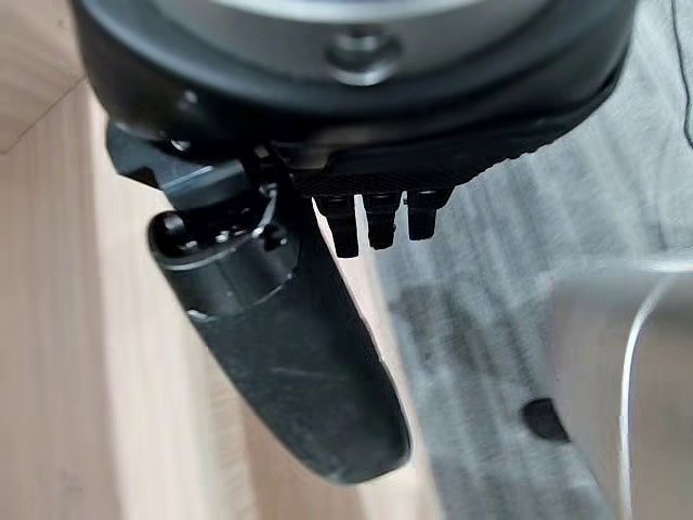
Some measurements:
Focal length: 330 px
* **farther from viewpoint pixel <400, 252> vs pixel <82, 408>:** pixel <400, 252>
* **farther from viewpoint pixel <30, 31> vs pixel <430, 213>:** pixel <30, 31>
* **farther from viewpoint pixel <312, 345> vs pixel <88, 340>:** pixel <88, 340>
